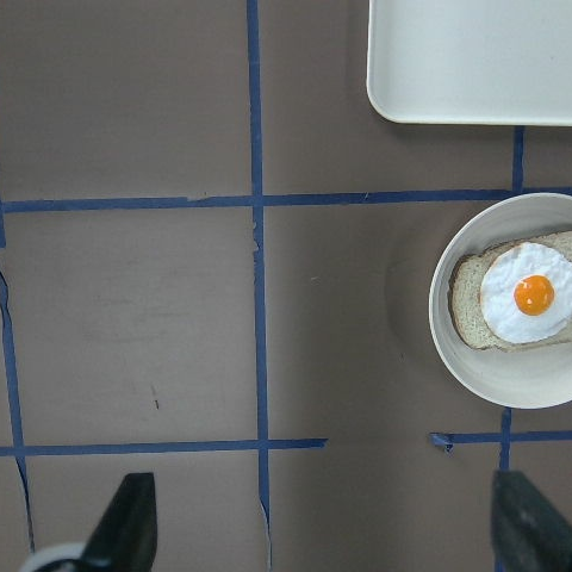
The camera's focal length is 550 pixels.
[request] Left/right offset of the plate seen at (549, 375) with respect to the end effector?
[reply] 9.8 in to the right
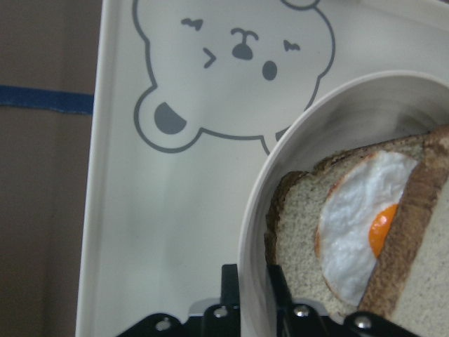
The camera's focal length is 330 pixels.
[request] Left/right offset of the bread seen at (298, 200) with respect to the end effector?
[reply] 1.0 in to the right
